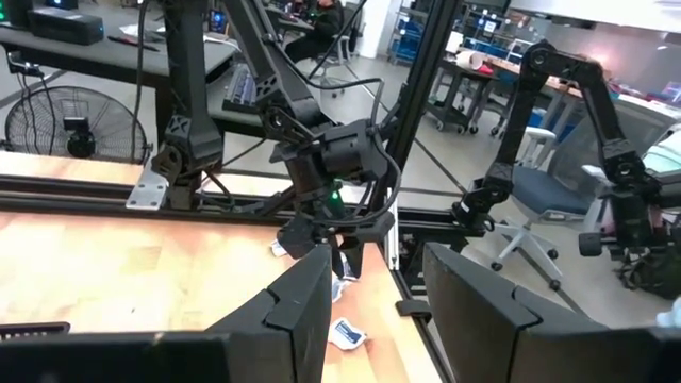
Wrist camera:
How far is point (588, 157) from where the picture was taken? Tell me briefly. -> The range from the camera to point (588, 157) is 82 in.
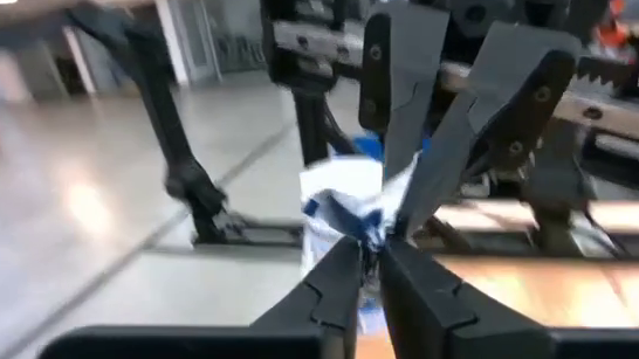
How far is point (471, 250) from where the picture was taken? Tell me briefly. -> The range from the camera to point (471, 250) is 24 in.
